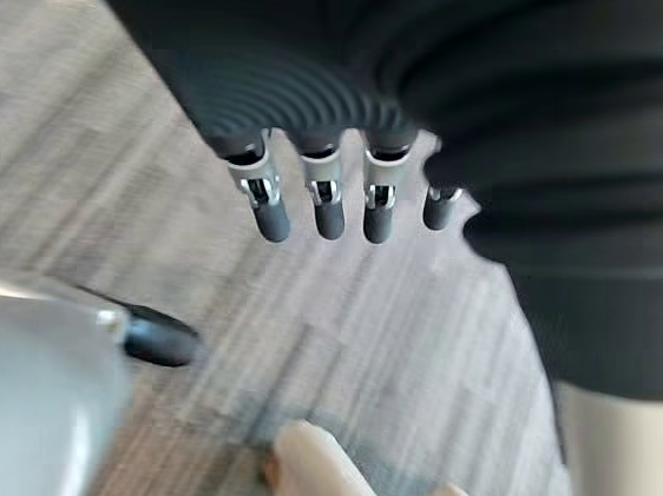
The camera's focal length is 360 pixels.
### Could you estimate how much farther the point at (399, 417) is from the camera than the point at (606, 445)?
0.555 meters

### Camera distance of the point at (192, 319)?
0.537 meters

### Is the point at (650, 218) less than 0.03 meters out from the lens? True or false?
false

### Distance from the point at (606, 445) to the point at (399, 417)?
0.620 meters

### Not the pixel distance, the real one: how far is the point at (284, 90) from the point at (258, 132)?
0.029 meters

